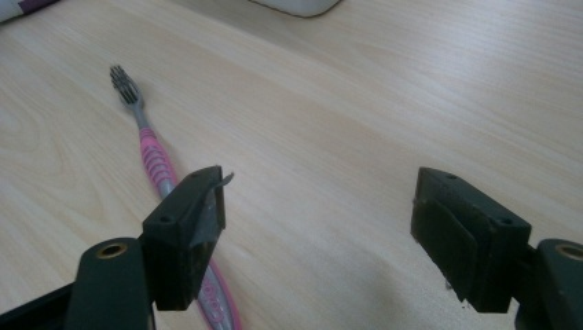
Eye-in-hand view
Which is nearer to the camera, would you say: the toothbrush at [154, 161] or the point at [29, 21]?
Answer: Of the two, the toothbrush at [154, 161] and the point at [29, 21], the one nearest the camera is the toothbrush at [154, 161].
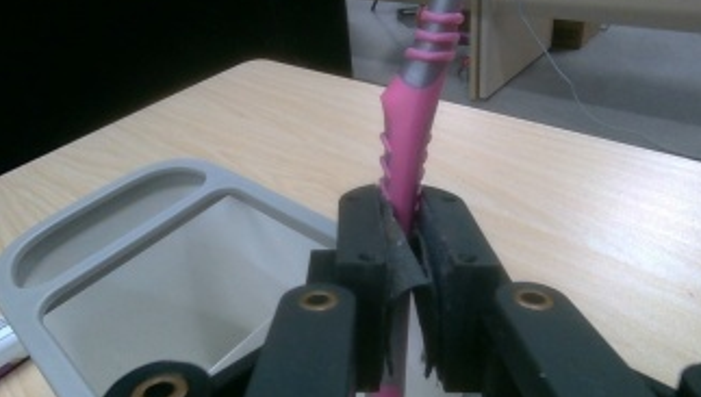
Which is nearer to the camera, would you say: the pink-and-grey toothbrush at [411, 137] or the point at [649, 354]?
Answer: Of the two, the pink-and-grey toothbrush at [411, 137] and the point at [649, 354], the one nearest the camera is the pink-and-grey toothbrush at [411, 137].
